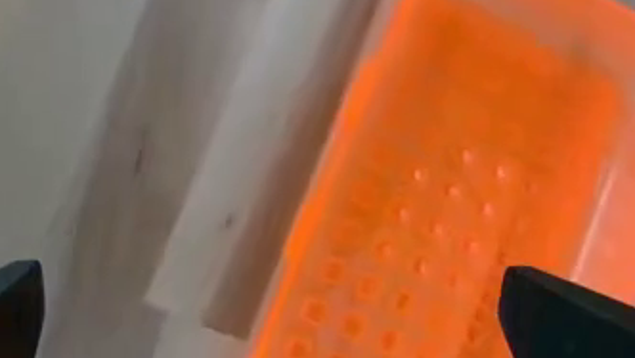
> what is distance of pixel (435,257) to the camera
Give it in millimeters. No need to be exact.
267 mm
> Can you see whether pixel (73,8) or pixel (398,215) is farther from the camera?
pixel (398,215)
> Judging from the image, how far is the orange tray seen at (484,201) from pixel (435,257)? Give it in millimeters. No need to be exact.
33 mm
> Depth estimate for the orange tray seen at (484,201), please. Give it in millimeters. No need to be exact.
275 mm
